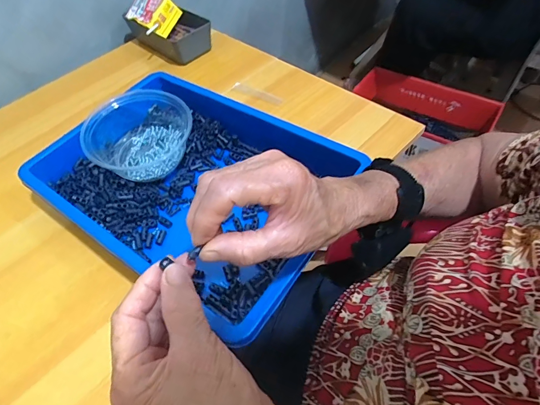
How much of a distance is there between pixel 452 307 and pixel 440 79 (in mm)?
1246

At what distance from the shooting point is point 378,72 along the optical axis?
1.038m

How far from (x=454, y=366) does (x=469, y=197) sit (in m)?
0.180

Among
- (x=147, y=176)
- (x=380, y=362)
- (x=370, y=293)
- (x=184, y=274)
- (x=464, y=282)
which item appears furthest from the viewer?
(x=147, y=176)

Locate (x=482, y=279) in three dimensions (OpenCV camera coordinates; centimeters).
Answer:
(14.6, 5.3, 24.2)

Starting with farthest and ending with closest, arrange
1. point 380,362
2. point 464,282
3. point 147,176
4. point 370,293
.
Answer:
1. point 147,176
2. point 370,293
3. point 380,362
4. point 464,282

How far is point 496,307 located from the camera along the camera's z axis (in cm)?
22.7

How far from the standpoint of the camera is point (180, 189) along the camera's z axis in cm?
46.8

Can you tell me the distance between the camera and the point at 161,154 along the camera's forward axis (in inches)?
19.06

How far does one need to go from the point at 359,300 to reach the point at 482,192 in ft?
0.531

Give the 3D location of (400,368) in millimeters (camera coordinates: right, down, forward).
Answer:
(99, 126, 267)

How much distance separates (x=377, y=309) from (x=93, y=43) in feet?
2.415

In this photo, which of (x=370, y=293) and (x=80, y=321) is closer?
(x=370, y=293)

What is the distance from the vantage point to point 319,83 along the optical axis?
1.942 feet

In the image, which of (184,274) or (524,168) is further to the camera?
(524,168)

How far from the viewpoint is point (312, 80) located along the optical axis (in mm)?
597

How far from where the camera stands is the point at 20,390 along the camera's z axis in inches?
13.39

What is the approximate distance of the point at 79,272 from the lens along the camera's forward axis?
1.357 ft

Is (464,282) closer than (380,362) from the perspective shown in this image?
Yes

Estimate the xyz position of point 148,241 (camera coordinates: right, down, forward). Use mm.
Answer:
(-146, 47, 422)

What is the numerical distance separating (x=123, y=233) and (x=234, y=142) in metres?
0.193

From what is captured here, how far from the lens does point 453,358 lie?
22.9cm

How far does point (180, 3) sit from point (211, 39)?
0.308 meters
